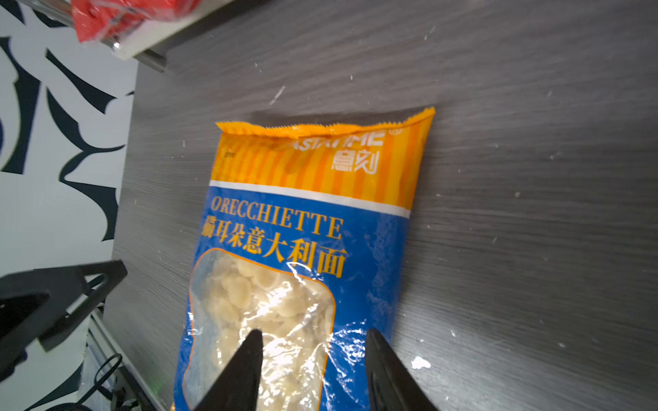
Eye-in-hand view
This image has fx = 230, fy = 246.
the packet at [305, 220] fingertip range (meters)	0.06
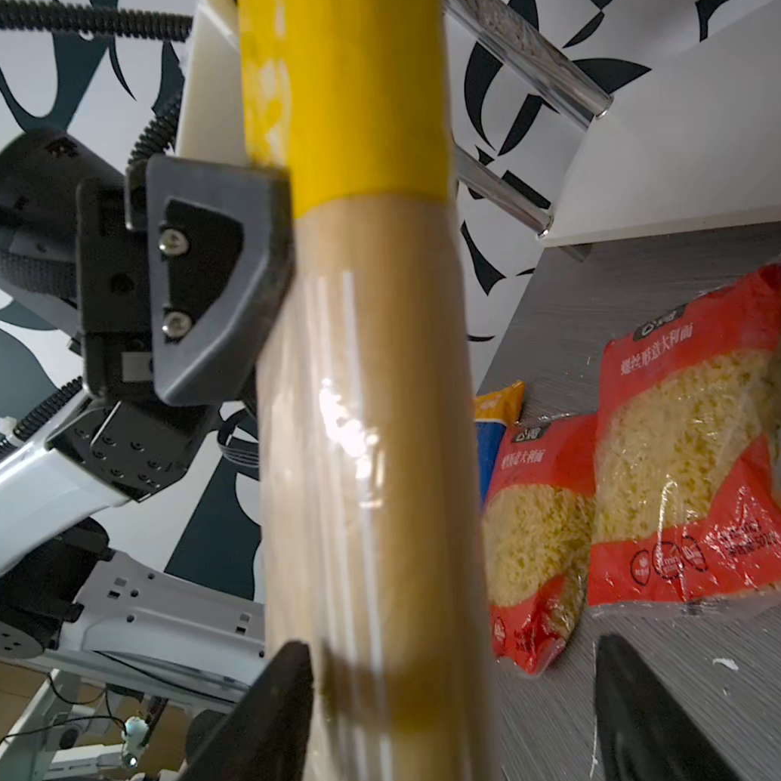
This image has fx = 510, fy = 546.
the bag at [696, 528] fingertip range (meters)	0.26
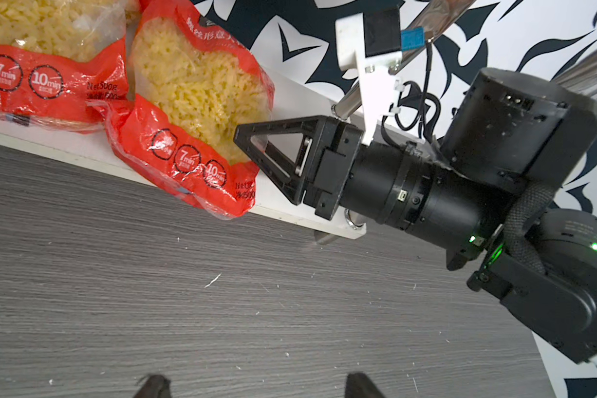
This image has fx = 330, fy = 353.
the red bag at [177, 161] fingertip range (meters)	0.19
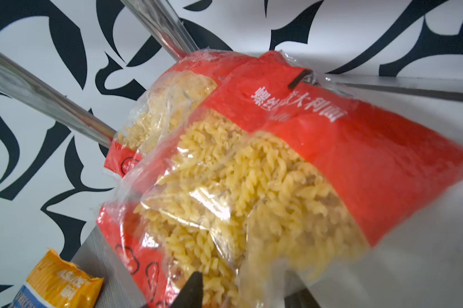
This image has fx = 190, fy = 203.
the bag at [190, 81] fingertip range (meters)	0.18
